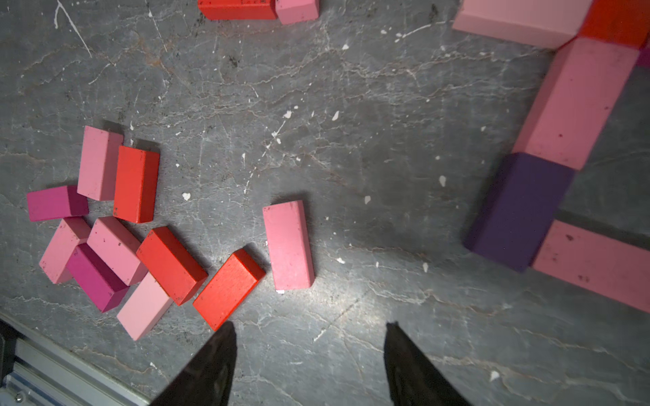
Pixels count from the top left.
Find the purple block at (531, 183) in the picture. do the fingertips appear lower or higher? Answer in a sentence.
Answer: The fingertips are lower in the picture.
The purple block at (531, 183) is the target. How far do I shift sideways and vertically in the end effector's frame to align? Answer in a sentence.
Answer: The sideways and vertical offset from the gripper's axis to the purple block at (531, 183) is 12.3 cm right and 4.0 cm up.
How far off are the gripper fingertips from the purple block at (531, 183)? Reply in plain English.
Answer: Distance from the fingertips to the purple block at (531, 183): 14.2 cm.
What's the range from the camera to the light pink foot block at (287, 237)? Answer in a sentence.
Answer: The light pink foot block at (287, 237) is at a depth of 16.7 cm.
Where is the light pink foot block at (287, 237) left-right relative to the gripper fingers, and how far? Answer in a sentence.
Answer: The TCP must translate sideways to align with the light pink foot block at (287, 237), by 2.0 cm left.
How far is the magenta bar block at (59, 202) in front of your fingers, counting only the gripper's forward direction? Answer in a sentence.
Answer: The remaining forward travel before the fingers are even with the magenta bar block at (59, 202) is 13.3 cm.
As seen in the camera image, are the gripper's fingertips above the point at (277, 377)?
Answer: Yes.
